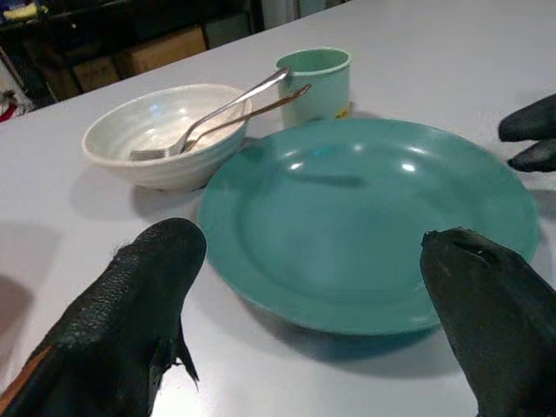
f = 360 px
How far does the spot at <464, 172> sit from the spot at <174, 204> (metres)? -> 0.246
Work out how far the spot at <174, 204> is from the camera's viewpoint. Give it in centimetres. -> 32.1
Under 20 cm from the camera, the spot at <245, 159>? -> No
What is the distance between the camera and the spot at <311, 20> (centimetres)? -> 77.3
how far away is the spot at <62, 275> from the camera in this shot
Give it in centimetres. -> 27.6
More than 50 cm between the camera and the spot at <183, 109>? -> No
